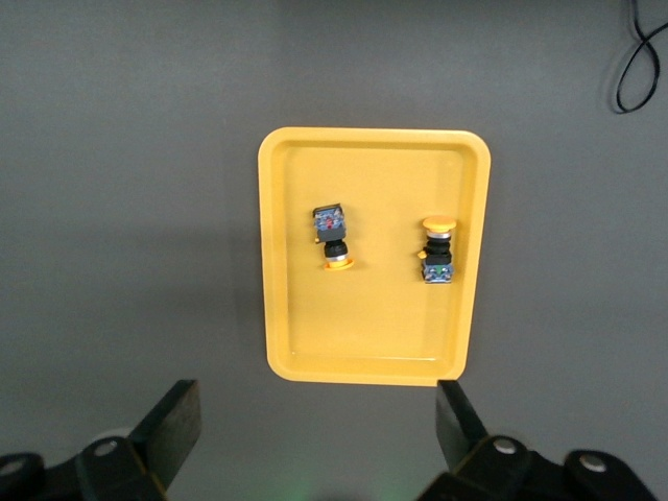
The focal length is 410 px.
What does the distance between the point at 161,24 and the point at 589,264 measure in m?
0.59

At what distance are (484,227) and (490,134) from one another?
0.11m

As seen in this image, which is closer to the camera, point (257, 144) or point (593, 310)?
point (257, 144)

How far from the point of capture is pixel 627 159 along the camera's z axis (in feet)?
1.55

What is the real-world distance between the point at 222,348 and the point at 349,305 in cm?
19.4

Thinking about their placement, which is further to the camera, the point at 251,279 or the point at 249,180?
the point at 251,279

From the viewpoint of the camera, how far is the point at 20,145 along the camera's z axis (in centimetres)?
50.5

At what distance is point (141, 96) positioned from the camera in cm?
48.0

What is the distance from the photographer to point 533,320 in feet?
1.77

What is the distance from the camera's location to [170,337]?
57.6 centimetres

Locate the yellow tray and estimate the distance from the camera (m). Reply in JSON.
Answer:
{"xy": [373, 346], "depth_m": 0.564}

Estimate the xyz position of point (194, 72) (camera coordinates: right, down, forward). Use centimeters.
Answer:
(-16.6, -21.0, 46.9)

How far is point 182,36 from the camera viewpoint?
1.503 feet

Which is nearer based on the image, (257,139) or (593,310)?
(257,139)

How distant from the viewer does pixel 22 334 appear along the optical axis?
58.7 cm

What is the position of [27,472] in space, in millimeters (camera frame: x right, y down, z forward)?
(-74, 52, 95)

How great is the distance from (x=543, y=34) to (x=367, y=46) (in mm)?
192

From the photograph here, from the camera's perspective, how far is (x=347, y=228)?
514 mm
